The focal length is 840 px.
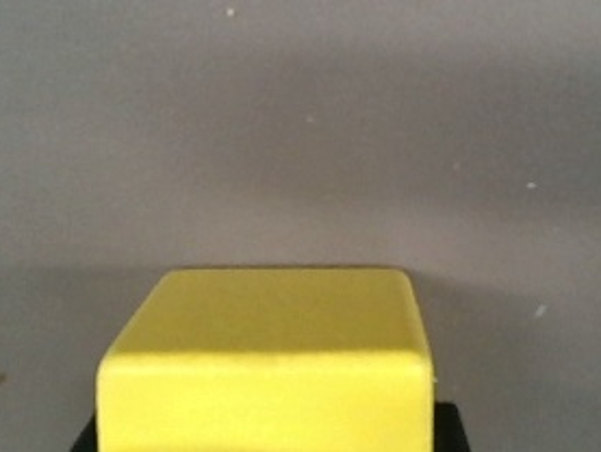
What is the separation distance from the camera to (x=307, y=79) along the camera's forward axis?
6.33 inches

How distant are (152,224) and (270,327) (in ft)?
0.134

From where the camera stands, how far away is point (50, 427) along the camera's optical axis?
18.8 cm

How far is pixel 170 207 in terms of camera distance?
0.559 feet

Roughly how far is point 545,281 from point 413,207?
3.2cm

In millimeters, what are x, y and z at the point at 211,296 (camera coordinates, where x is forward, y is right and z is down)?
(159, -16, 13)

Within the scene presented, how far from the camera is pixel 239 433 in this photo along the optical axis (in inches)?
5.27

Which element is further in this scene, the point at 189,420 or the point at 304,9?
the point at 304,9

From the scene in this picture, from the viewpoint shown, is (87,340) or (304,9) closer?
(304,9)

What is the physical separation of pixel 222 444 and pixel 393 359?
0.030 m

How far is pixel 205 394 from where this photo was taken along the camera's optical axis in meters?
0.133

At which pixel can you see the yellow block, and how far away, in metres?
[265, 424], 0.134 metres

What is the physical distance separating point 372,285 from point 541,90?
0.050 m

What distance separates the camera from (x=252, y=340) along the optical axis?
0.139 m

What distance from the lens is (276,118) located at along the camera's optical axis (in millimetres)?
164

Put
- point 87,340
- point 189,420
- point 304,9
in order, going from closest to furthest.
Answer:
point 189,420
point 304,9
point 87,340

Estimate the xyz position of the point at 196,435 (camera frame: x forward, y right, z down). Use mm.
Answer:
(134, -16, 32)

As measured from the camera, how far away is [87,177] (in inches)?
6.65
